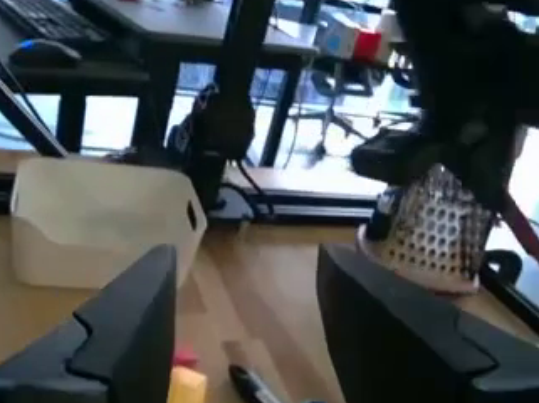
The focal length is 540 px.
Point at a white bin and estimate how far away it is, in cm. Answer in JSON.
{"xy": [98, 210], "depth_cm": 65.3}
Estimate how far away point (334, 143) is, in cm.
351.6
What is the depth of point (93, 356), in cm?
6.1
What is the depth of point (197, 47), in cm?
113.4
